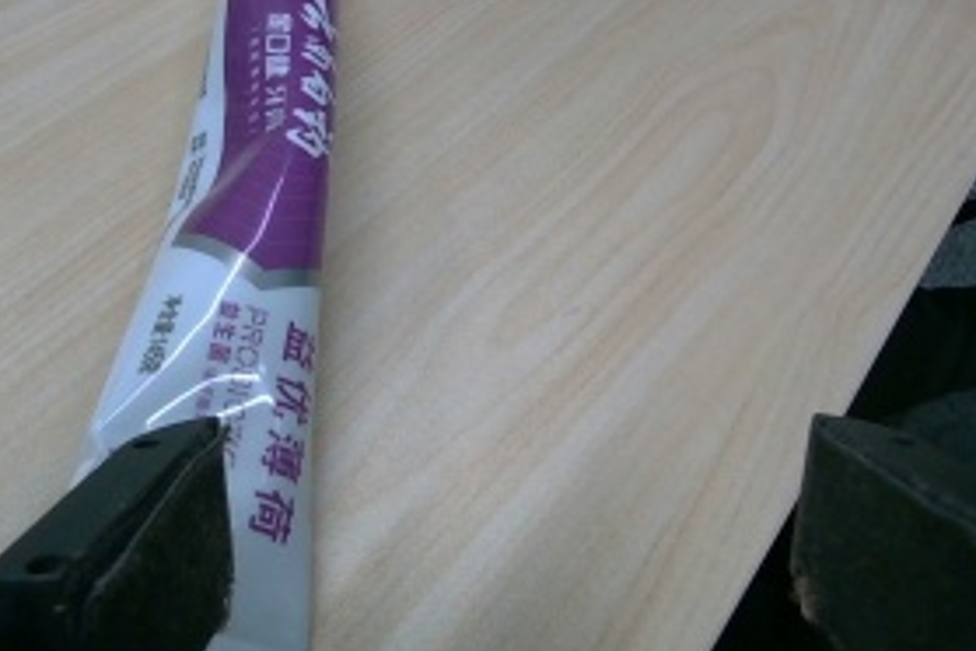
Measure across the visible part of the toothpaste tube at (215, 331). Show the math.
Real span ~ 3.1 cm
Edge pixels: (130, 328), (315, 336)
Span in the image = sqrt((315 - 130)**2 + (336 - 328)**2) = 185 px
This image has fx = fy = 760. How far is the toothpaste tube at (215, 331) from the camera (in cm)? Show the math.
Distance from the camera = focal length * real span / span in the image = 760 * 3.1 / 185 = 12.7 cm
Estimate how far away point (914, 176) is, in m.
0.198
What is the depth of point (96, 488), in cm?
7.7
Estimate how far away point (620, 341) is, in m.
0.164
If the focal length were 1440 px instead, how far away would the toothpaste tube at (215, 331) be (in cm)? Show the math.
Distance from the camera = focal length * real span / span in the image = 1440 * 3.1 / 185 = 24.1 cm
